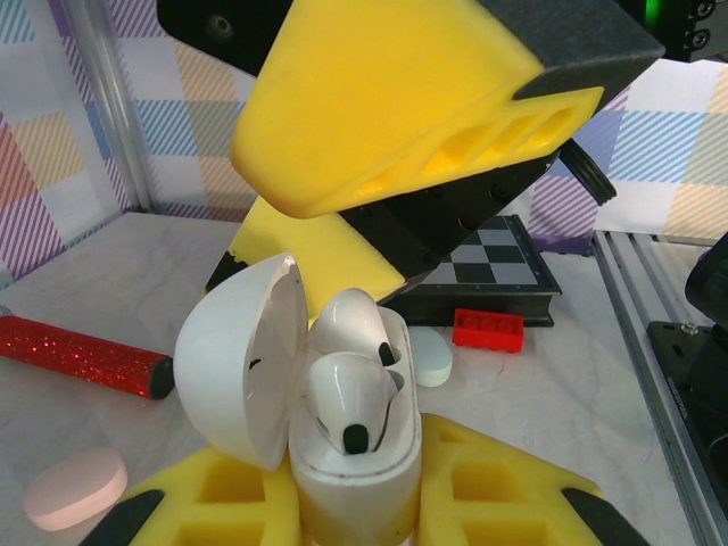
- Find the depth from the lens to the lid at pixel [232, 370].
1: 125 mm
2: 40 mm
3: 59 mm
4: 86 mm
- 3
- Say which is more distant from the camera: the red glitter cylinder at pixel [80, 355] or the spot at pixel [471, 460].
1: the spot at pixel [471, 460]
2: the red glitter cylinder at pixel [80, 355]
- 2
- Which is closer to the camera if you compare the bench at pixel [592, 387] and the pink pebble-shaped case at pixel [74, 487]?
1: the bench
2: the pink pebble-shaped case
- 2
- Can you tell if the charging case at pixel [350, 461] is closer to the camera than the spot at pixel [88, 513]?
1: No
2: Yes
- 2
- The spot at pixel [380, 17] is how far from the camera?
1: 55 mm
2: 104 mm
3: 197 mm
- 1
